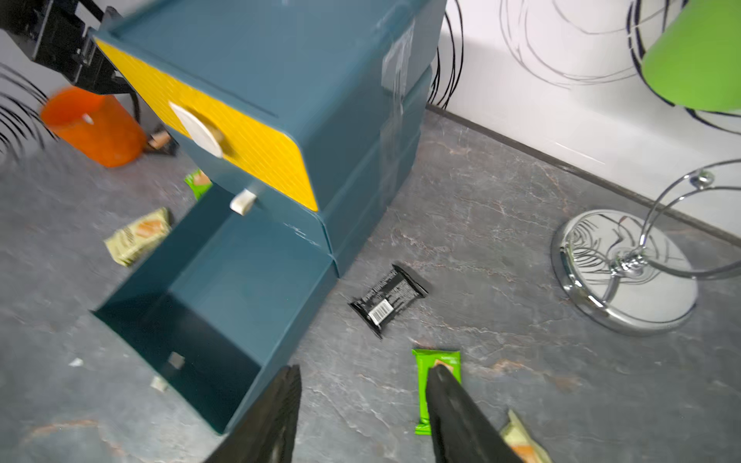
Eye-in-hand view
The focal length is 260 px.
Measured from the fingertips, the black packet seen at x=402, y=286 is 21.7 cm away.
From the hand's current position, the pale yellow packet seen at x=137, y=238 is to the left.
Depth-wise, along the approach, the pale yellow packet seen at x=137, y=238 lies in front of the fingers by 24.4 cm.
